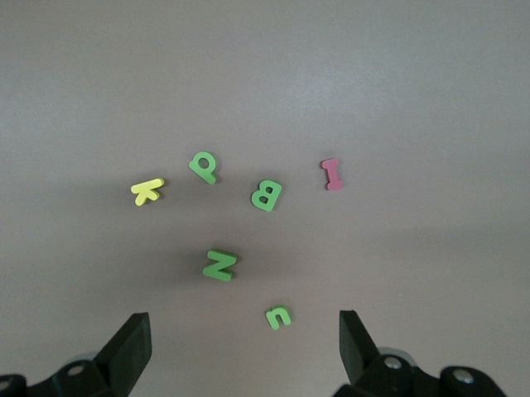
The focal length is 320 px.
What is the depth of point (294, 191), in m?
0.338
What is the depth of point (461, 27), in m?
0.306
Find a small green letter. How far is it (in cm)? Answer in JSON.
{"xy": [204, 173], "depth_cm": 32.7}
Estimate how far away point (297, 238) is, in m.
0.348
